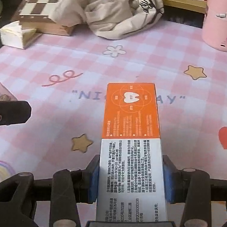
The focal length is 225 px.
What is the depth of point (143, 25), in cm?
41.3
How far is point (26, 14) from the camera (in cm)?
41.5
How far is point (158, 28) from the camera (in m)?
0.436
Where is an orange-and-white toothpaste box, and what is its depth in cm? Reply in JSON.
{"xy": [131, 131], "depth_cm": 13.6}
